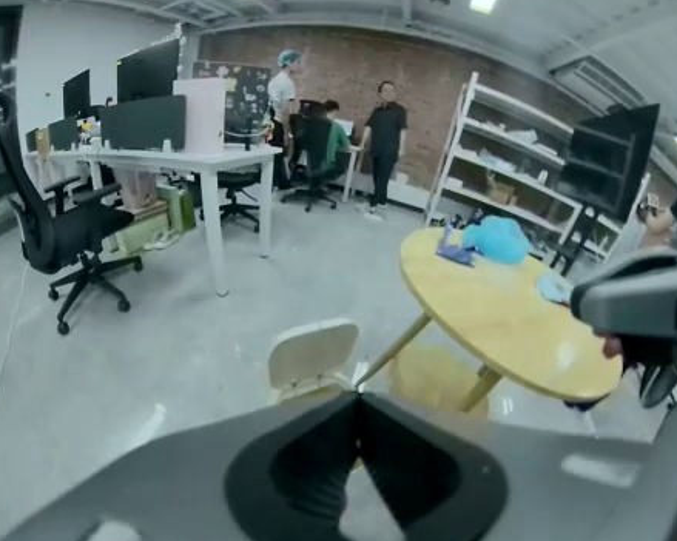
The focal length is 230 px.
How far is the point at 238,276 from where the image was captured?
4.785 ft

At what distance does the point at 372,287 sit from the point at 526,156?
3133 millimetres

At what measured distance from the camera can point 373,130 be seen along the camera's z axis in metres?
2.59

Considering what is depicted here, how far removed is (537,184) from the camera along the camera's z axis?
2.33 metres

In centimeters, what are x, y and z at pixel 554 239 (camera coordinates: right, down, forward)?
(181.7, -27.5, 150.7)

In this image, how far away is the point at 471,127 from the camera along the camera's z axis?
2.55 meters

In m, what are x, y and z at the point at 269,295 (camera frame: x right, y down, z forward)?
(-0.417, 0.147, 1.369)

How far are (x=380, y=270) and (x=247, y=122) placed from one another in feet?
4.42

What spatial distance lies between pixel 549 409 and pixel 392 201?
3.31 metres

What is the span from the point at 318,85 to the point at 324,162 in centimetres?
176.4

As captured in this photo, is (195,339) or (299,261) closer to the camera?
(195,339)

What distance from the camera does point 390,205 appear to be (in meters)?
3.49

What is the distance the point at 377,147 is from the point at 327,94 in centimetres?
140.0

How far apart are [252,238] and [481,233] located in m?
1.76

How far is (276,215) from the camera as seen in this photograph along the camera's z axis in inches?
94.98

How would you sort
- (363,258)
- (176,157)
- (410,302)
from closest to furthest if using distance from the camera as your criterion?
(176,157) → (410,302) → (363,258)

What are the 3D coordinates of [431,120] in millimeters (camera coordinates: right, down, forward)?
(1303, -2174, 2880)

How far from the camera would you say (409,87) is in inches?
107.61

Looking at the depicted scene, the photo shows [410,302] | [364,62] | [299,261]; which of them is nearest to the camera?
[410,302]

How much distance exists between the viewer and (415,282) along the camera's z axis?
15.97 inches

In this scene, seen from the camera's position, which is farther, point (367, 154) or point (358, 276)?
point (367, 154)

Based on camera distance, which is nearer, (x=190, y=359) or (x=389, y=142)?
(x=190, y=359)

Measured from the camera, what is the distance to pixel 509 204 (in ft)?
8.60
